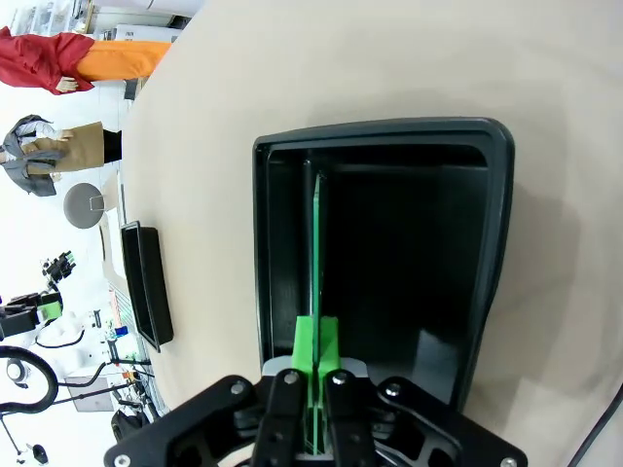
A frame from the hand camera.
Seen from the camera, the spot at pixel column 29, row 247 lies at a depth of 6.9 feet.
The spot at pixel column 23, row 234 is at a depth of 6.8 feet.
The camera sees the spot at pixel column 36, row 348 at a depth of 5.8 feet.
Of the spot at pixel column 88, row 243 and the spot at pixel column 295, row 253, the camera is closer to the spot at pixel column 295, row 253.
The actual distance between the spot at pixel column 88, row 243 and the spot at pixel column 411, row 133 is close to 9.7 feet.
The camera sees the spot at pixel column 411, row 133 at a depth of 0.4 feet.
The spot at pixel column 95, row 171 has a depth from the camera of 8.2 feet.
In the real scene, the spot at pixel column 29, row 247 and the spot at pixel column 295, row 253 are separated by 9.6 feet, point to point.
